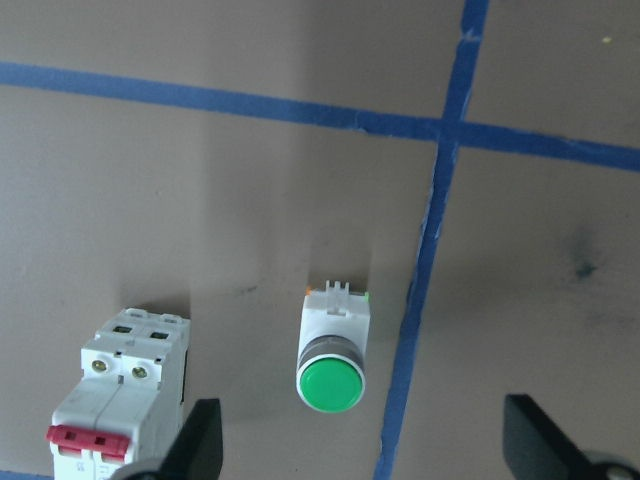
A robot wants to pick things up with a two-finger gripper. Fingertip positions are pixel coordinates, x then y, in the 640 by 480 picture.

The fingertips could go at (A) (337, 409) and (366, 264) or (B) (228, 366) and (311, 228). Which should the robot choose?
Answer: A

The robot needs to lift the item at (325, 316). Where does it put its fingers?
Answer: [[275, 335], [392, 342]]

